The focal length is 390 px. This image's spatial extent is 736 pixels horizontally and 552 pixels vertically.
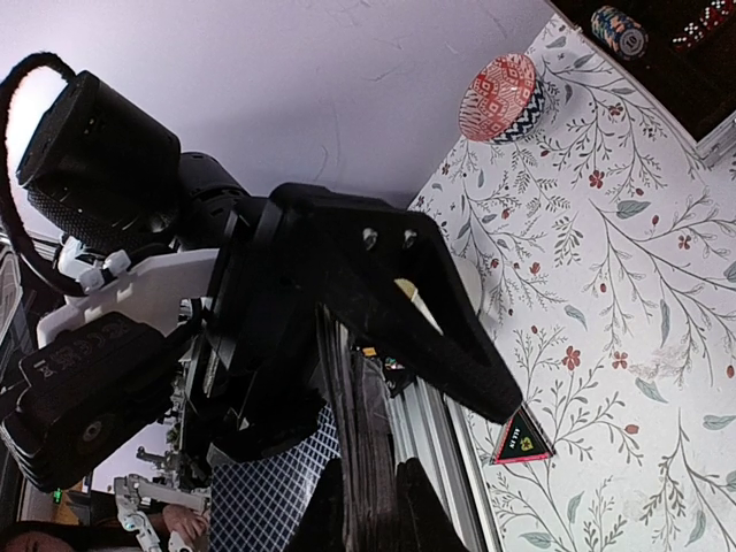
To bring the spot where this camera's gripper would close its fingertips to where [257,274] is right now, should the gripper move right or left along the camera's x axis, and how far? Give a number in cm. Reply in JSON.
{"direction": "left", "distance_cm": 3.5}

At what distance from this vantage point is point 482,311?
0.403 metres

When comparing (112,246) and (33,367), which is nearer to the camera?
(33,367)

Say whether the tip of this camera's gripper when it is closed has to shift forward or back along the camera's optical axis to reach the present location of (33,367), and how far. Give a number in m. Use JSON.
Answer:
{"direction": "back", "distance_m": 0.027}

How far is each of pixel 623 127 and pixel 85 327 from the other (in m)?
0.402

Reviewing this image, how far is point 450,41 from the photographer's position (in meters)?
0.480

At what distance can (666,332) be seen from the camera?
0.225m

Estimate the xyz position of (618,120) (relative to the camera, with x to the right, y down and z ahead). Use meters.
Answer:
(0.233, -0.144, 0.298)

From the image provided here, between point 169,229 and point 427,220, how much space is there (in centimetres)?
11.5

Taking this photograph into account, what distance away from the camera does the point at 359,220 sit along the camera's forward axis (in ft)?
0.381

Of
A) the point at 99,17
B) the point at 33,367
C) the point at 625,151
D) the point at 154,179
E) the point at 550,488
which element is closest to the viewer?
the point at 33,367

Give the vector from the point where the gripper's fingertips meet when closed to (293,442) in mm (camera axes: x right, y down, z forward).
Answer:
(-33, 18, 58)

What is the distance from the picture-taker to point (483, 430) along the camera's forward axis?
0.352 m

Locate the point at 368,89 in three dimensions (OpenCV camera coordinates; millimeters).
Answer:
(-2, -265, 520)

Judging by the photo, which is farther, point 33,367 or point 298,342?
point 298,342

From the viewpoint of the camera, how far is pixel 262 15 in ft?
1.376

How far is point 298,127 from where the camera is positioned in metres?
0.546

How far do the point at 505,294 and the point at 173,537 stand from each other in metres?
0.899

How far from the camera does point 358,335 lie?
10.1cm

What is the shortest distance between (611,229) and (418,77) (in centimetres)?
36.0

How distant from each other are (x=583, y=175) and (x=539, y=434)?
0.785 feet

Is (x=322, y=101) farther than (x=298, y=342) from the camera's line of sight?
Yes

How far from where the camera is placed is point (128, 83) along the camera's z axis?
44.0 centimetres

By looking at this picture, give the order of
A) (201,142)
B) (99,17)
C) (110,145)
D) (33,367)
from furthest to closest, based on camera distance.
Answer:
(201,142) → (99,17) → (110,145) → (33,367)

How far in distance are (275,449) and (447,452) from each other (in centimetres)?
29.2

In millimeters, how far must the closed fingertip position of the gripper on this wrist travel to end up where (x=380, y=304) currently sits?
45

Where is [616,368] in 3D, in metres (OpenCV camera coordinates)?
(0.189, 0.072, 0.254)
